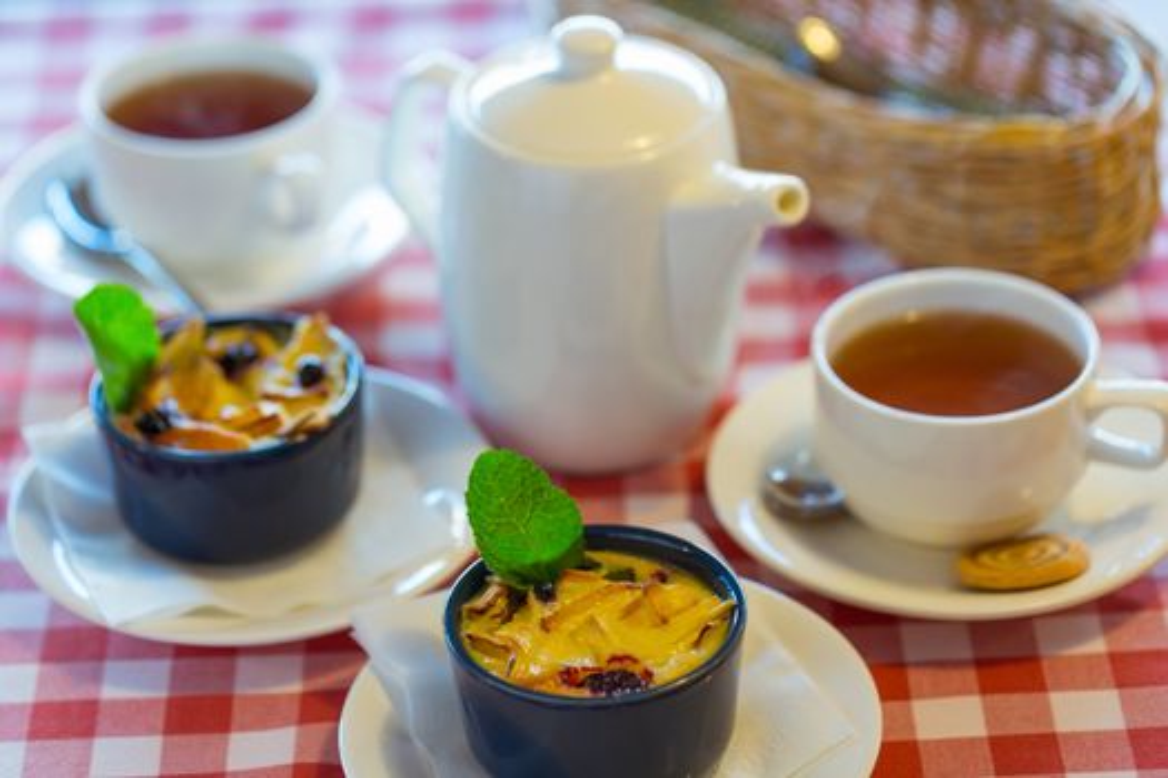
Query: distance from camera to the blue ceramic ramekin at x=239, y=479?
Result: 91.4 cm.
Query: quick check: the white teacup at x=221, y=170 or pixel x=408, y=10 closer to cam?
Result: The white teacup at x=221, y=170.
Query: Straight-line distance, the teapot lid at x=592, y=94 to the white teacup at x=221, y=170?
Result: 19.6 cm.
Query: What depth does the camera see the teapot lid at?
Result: 93.7 cm.
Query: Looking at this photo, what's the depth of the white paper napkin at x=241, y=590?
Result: 92.7 cm.
